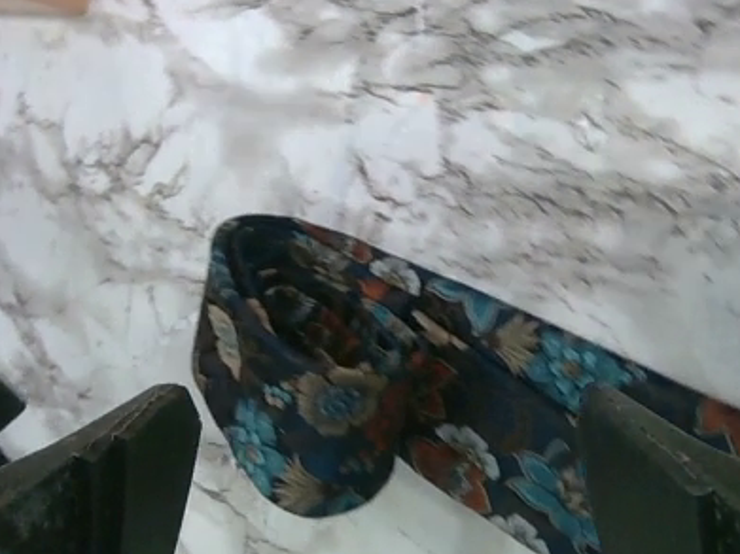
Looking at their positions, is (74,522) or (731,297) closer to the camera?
(74,522)

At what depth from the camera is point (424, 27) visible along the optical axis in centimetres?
26.5

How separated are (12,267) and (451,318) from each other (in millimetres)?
331

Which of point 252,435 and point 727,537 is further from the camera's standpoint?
point 252,435

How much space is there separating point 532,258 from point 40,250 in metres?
0.322

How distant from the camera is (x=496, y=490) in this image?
0.775 ft

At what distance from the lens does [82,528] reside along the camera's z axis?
0.101m

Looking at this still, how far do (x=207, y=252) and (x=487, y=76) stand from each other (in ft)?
0.521

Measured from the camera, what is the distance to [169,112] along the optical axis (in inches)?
14.26

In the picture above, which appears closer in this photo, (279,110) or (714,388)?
(714,388)

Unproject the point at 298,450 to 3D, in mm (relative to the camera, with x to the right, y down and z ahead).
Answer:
(-20, 49, 208)

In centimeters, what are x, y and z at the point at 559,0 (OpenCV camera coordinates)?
(5.9, -8.6, 23.1)

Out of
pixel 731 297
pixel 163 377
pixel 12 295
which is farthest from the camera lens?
pixel 12 295

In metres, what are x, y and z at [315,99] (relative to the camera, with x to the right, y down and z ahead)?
(-0.022, -0.071, 0.300)

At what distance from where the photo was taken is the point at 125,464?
11.5 cm

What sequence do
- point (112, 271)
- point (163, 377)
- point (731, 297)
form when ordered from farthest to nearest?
point (112, 271), point (163, 377), point (731, 297)

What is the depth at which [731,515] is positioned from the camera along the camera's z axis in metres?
0.076

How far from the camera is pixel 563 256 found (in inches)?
9.08

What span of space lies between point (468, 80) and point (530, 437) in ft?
0.396

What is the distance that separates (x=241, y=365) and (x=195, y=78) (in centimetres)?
17.4

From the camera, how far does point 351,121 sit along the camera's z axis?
0.944 ft

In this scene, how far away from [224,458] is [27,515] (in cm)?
25.9

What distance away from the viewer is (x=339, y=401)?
0.202 metres
